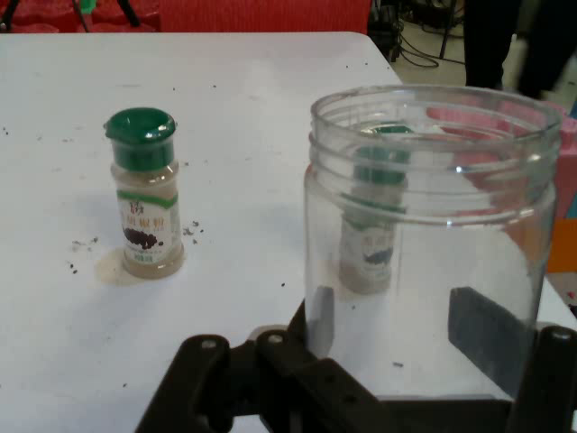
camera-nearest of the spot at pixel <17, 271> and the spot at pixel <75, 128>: the spot at pixel <17, 271>
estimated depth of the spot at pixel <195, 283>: 34.7 centimetres
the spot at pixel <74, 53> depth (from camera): 64.5 centimetres
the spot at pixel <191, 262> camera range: 36.3 centimetres
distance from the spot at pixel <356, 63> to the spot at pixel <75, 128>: 33.0 centimetres
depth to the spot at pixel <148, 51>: 66.1 centimetres
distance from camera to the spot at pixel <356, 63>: 65.3 centimetres
